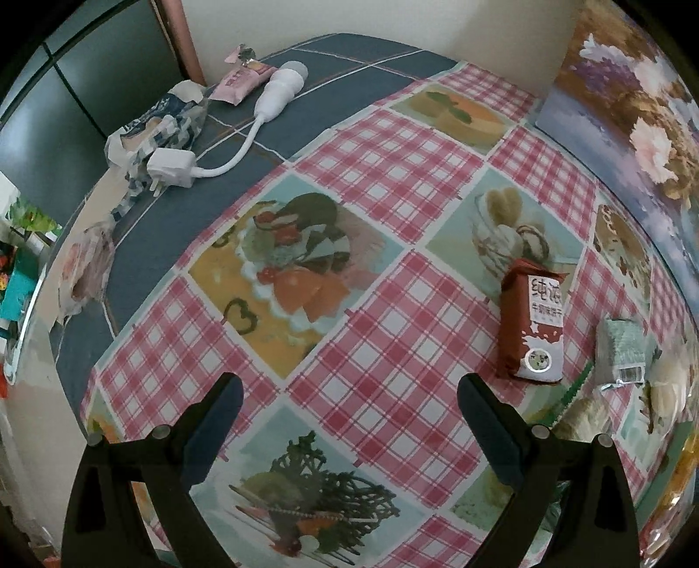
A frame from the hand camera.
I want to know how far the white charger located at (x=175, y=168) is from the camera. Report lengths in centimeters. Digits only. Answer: 18.0
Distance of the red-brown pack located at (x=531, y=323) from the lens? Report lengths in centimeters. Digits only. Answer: 12.9
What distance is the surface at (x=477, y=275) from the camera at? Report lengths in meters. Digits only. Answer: 0.166
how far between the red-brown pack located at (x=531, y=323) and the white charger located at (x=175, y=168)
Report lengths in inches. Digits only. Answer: 11.6
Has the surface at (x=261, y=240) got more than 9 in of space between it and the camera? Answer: nope
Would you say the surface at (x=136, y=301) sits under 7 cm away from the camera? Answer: nope
